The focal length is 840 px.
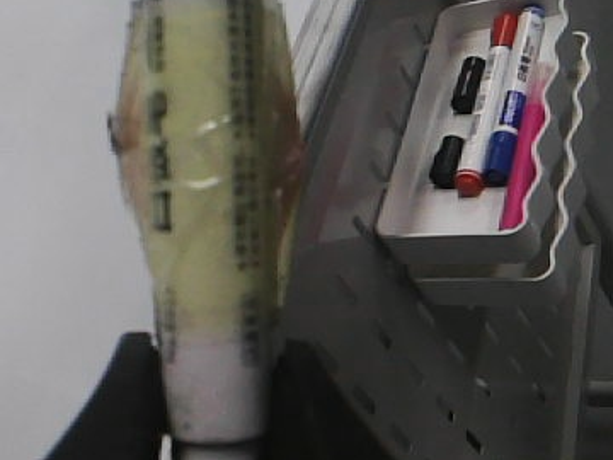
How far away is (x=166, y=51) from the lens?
0.313 ft

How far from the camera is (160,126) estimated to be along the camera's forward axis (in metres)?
0.098

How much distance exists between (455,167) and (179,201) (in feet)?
1.395

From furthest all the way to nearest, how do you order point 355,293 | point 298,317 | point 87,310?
1. point 355,293
2. point 298,317
3. point 87,310

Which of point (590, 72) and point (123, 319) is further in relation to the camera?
point (590, 72)

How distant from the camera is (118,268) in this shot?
0.983 ft

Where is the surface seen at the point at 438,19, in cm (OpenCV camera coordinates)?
(9.2, -14.7, 59.1)

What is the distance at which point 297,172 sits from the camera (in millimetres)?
113

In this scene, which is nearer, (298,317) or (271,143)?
(271,143)

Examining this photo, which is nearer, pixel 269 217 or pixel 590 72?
pixel 269 217

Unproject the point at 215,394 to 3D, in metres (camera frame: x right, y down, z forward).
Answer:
(-0.011, 0.019, 0.101)

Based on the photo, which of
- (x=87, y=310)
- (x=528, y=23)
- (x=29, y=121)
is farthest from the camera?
(x=528, y=23)

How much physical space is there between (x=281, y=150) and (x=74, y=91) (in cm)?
24.8

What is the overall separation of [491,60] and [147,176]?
1.592 ft

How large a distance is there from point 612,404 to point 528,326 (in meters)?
0.498

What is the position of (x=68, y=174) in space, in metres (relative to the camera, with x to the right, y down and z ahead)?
(-0.091, -0.021, 0.314)

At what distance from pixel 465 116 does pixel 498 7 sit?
0.316ft

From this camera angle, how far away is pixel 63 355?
0.920ft

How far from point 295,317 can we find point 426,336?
0.141 m

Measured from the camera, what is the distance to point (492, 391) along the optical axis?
1.965 ft

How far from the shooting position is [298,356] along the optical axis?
10.9 centimetres

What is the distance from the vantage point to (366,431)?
92mm

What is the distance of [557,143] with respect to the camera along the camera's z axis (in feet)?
1.636
